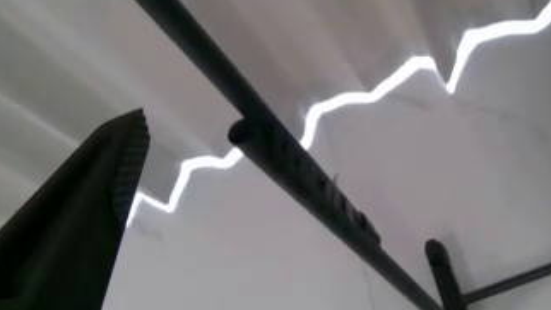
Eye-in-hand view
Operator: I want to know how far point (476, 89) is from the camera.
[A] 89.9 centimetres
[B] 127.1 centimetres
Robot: B
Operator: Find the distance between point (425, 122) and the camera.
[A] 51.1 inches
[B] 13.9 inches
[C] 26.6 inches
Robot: A
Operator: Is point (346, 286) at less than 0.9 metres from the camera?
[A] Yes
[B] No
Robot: B
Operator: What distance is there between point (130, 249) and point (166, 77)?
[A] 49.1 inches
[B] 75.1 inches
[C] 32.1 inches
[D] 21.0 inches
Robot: D
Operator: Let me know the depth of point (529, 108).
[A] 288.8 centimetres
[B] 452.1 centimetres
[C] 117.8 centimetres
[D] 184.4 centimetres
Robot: C
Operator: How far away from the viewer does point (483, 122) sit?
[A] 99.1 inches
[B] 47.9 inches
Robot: B
